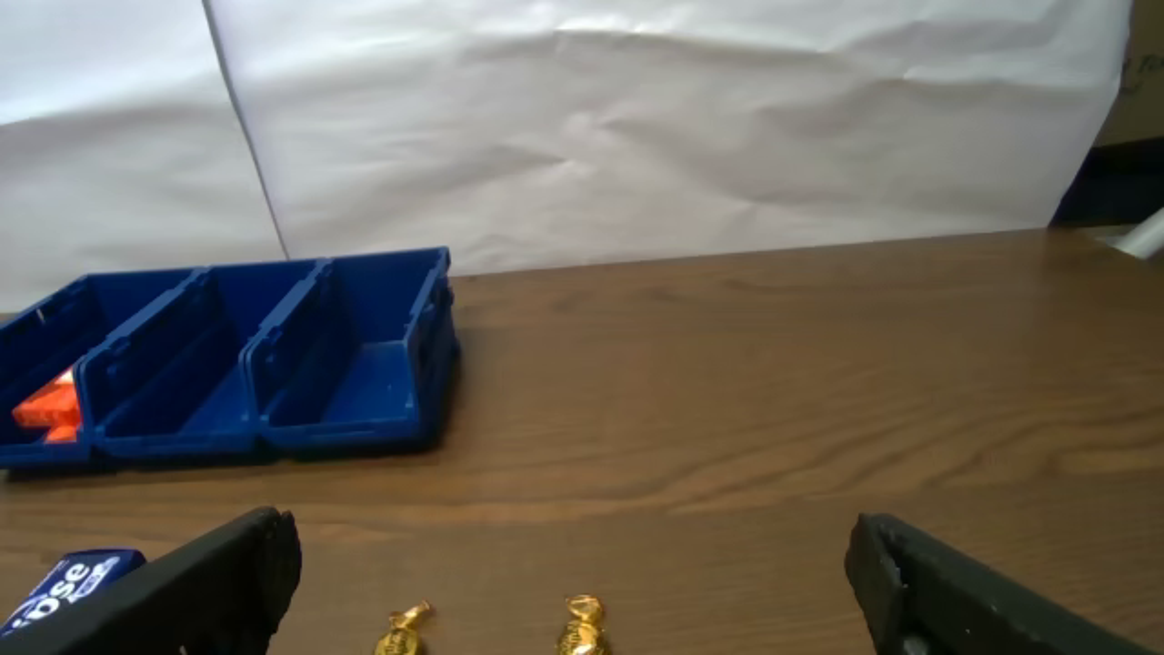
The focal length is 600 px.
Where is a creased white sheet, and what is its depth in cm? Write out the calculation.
Position in the image: (542, 133)
Opposite edges: (253, 136), (1093, 136)
Size in the image = 1093 - 253 = 840 px
Physical size ~ 79.6 cm
Distance = focal length * physical size / size in the image = 600 * 79.6 / 840 = 56.9 cm
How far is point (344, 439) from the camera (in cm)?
35.9
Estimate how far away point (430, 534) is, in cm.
32.3
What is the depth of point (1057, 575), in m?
0.28
